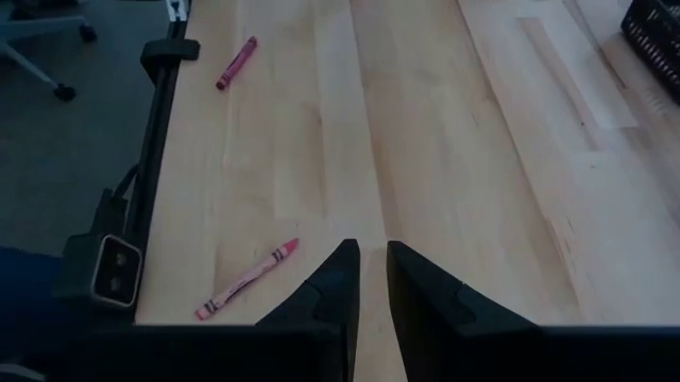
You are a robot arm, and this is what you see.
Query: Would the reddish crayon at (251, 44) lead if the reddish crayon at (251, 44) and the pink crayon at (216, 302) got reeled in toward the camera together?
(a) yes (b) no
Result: b
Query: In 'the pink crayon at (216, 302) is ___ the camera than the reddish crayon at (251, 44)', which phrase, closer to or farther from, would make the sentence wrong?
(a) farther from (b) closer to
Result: a
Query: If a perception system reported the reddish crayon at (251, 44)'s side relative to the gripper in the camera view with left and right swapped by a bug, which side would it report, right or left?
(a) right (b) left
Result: a
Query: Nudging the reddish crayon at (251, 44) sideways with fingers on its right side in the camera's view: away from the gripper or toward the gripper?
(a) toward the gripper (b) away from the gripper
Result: b
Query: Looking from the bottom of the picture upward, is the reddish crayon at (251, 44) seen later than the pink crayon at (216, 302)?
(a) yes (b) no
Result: a
